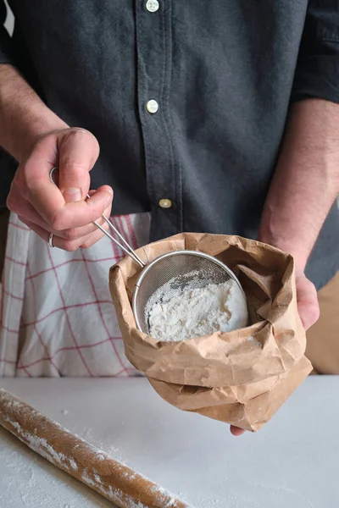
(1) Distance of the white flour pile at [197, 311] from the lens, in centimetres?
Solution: 65.6
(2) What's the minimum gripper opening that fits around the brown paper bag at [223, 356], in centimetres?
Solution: 14.7
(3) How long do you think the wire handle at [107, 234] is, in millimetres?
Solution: 102
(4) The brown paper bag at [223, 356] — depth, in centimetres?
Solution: 60.0
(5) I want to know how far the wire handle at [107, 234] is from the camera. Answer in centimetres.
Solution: 64.3
